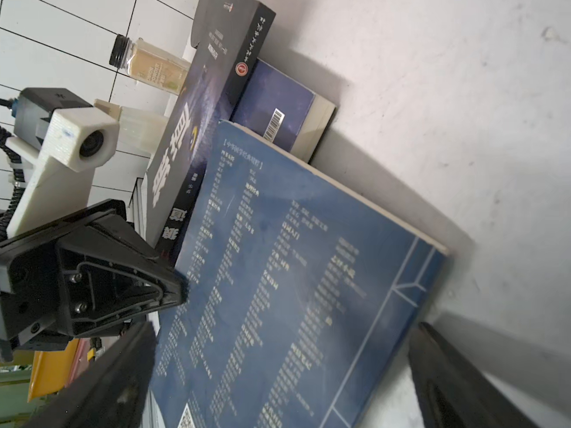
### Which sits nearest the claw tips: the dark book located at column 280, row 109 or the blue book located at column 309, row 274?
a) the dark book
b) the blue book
b)

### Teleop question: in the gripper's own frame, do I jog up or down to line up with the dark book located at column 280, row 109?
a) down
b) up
b)

